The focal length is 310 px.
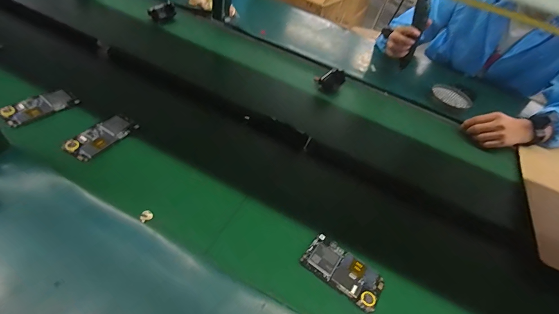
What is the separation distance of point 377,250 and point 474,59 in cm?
74.6

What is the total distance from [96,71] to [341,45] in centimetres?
73.7

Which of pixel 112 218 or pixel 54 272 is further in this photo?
pixel 112 218

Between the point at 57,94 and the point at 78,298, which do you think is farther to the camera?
the point at 57,94

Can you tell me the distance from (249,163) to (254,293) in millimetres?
302

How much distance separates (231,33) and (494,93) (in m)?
0.91

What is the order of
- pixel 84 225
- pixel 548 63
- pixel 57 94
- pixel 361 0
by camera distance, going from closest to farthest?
pixel 84 225
pixel 57 94
pixel 548 63
pixel 361 0

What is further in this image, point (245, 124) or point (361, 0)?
point (361, 0)

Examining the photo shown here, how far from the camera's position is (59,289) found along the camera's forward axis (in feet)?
1.29

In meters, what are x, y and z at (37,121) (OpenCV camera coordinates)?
(-0.459, -0.067, 0.580)

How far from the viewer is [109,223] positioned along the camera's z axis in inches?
17.63

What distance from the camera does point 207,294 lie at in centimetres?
40.7

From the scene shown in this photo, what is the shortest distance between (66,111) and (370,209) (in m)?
0.65

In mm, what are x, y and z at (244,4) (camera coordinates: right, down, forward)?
(-155, -675, 1356)

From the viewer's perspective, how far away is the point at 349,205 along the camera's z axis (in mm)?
663

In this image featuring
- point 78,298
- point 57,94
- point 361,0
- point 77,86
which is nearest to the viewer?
point 78,298

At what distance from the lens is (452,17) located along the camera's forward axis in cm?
96.6

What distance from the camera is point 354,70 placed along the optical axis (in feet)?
3.28

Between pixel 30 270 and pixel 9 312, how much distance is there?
2.00 inches

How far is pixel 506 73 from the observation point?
984 mm

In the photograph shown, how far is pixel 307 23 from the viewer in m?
1.15

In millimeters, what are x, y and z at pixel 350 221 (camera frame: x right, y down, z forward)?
(152, 138, 658)

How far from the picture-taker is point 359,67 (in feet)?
3.32
